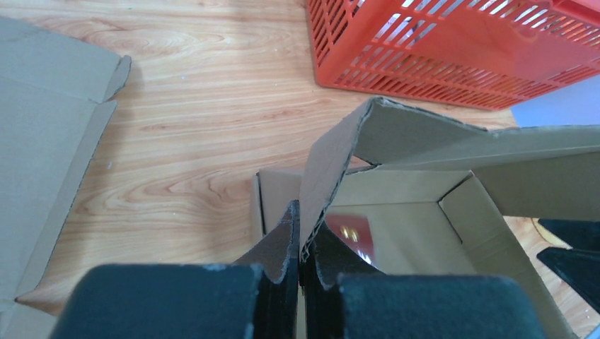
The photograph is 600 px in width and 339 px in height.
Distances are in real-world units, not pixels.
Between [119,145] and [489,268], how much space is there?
1.341 feet

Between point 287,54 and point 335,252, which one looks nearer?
point 335,252

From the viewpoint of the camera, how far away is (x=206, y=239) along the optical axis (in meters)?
0.306

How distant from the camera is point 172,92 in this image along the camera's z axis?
338 millimetres

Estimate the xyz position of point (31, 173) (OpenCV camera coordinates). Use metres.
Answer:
(-0.240, 0.001, 0.265)

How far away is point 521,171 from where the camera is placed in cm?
28.8

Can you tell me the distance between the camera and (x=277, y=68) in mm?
404

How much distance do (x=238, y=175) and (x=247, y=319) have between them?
1.041 feet

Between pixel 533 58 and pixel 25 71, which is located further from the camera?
pixel 533 58

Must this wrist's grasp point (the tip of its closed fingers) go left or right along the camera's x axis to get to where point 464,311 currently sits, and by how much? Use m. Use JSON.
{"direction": "right", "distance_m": 0.017}

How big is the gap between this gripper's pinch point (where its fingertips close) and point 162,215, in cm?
20.4

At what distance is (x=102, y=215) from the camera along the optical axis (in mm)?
277

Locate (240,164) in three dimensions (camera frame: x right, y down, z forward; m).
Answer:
(-0.073, -0.009, 0.345)

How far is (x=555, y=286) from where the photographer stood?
0.495 m

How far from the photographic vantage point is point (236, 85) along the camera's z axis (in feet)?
1.220

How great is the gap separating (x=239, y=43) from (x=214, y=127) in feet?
0.412

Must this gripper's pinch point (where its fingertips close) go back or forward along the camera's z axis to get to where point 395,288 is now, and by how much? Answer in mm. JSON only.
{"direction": "back", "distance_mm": 118}

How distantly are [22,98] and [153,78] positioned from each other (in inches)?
4.52

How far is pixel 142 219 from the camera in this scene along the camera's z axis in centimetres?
28.9

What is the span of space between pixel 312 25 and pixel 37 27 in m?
0.308

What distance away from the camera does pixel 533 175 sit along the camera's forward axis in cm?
27.9

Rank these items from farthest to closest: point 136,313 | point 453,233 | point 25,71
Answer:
point 453,233
point 25,71
point 136,313

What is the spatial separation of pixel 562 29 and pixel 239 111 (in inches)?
14.16

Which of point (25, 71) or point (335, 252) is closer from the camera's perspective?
point (335, 252)

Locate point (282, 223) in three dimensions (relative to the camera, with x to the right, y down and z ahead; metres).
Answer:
(-0.009, 0.019, 0.114)

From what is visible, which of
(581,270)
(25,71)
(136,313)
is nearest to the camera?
(136,313)

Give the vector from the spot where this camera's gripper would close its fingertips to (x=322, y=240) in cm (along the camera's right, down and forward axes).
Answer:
(0.7, 0.4, -5.2)
